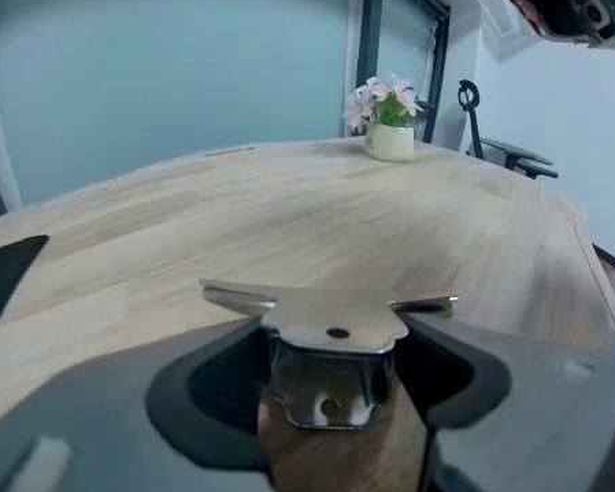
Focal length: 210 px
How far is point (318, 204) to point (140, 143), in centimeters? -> About 75.2 cm
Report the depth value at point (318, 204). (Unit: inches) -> About 9.2 in
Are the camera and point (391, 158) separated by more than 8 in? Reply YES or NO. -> YES
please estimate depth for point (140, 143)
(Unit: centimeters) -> About 56.6 cm
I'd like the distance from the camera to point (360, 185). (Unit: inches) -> About 11.2 in
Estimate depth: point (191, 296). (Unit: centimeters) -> About 13.1 cm
